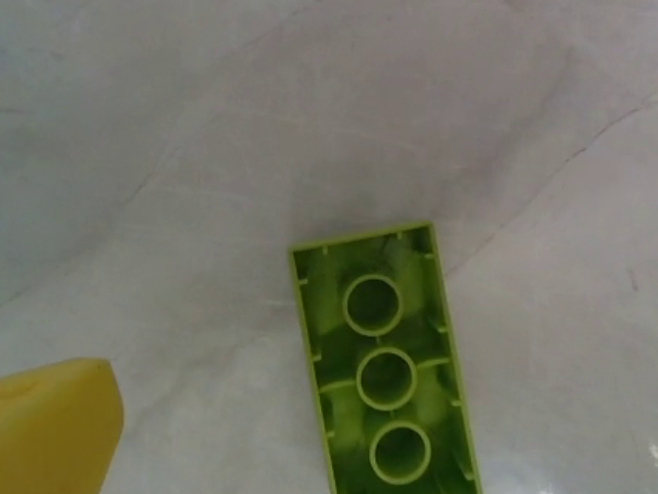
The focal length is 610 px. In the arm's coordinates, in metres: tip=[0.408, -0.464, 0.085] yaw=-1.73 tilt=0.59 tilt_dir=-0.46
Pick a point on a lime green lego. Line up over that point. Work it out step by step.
Lime green lego: at (369, 289)
Spot straight below the gripper: (387, 345)
Gap right in the image: about -0.003 m
Gap up in the image: about 0.012 m
Image right, in the arm's axes = (cos(yaw), sin(yaw)) = (cos(-1.73), sin(-1.73)) = (-0.159, -0.987)
Image up, in the arm's axes = (-sin(yaw), cos(yaw)) = (0.987, -0.159)
Move = gap right * image right + gap up * image up = -0.003 * (-0.159, -0.987) + 0.012 * (0.987, -0.159) = (0.012, 0.001) m
Target = tip + move = (0.408, -0.464) + (0.012, 0.001) = (0.420, -0.463) m
Distance to move = sqrt(0.012^2 + 0.001^2) = 0.012 m
Lined up before moving (within 0.02 m)? 0.012 < 0.02, so yes
